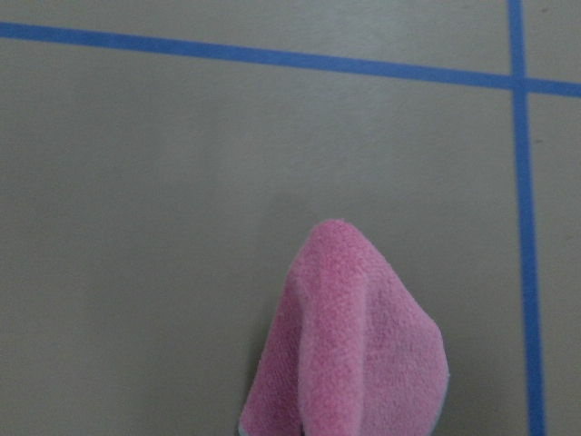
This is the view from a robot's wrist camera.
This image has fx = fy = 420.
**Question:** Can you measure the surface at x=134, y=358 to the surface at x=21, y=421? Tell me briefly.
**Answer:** As the crow flies, the surface at x=134, y=358 to the surface at x=21, y=421 is 6.2 cm.

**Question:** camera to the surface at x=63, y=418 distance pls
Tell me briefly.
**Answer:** The surface at x=63, y=418 lies at roughly 21.9 cm from the camera.

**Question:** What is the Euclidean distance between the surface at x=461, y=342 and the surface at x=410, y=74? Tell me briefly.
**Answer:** Taking depth into account, the surface at x=461, y=342 and the surface at x=410, y=74 are 16.4 cm apart.

